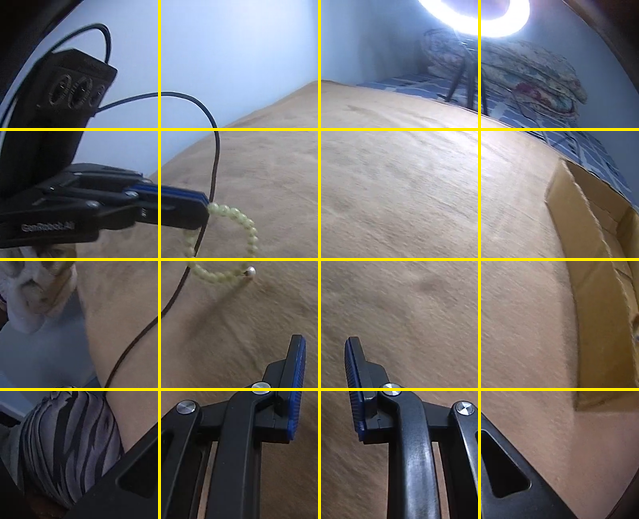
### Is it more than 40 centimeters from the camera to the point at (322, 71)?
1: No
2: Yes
2

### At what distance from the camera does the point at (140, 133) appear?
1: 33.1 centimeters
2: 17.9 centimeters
1

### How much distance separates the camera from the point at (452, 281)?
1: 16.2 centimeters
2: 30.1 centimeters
1

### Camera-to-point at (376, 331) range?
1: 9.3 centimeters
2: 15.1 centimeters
2

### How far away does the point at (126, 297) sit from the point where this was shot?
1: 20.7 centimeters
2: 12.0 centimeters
1

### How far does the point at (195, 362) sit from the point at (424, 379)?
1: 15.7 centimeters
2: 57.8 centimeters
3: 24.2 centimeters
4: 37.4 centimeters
1

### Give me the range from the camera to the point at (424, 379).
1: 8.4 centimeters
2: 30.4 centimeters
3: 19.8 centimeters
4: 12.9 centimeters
4

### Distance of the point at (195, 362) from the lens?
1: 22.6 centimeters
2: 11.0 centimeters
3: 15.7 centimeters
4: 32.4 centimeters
3

